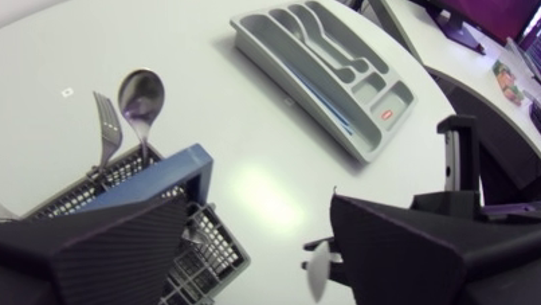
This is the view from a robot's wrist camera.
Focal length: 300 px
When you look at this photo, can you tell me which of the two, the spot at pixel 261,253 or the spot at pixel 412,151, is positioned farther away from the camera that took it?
The spot at pixel 412,151.
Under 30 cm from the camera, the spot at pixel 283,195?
No.
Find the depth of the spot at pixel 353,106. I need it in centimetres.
Roughly 53.7 cm.
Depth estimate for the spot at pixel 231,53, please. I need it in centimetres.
Roughly 55.5 cm.
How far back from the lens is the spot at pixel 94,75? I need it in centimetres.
Roughly 42.5 cm.
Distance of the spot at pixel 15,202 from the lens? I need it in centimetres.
Roughly 28.5 cm.
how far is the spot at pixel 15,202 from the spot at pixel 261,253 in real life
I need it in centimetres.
Roughly 33.0 cm.
